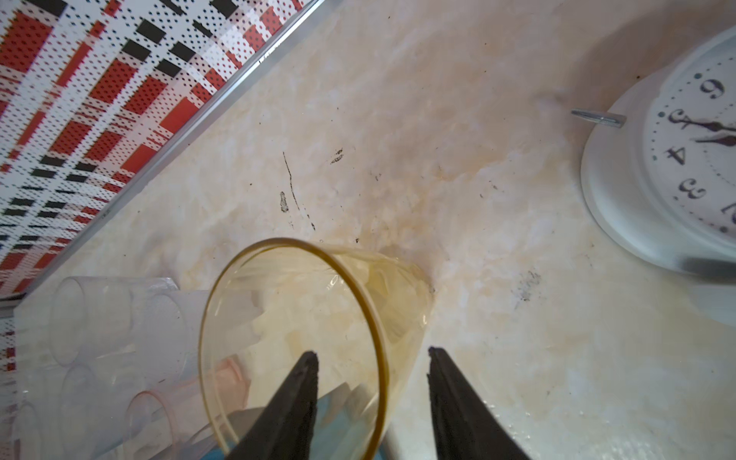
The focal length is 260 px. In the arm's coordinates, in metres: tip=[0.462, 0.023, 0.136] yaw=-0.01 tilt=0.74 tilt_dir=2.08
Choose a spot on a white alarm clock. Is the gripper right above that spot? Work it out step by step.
White alarm clock: at (657, 168)
Where the gripper would land: (435, 319)
Offset right in the image: about 0.120 m
Offset up in the image: about 0.081 m
Image right, in the arm's axes = (cos(yaw), sin(yaw)) = (cos(-0.01), sin(-0.01)) = (1.000, -0.010)
Image up, in the arm's axes = (-sin(yaw), cos(yaw)) = (0.010, 1.000)
Move = offset right * image right + offset up * image up = 0.120 * (1.000, -0.010) + 0.081 * (0.010, 1.000) = (0.121, 0.080) m
New position = tip + move = (0.462, 0.023) + (0.121, 0.080) = (0.583, 0.103) m
Distance to move = sqrt(0.121^2 + 0.080^2) = 0.145 m
Lined up (within 0.02 m)? 0.145 >= 0.02, so no
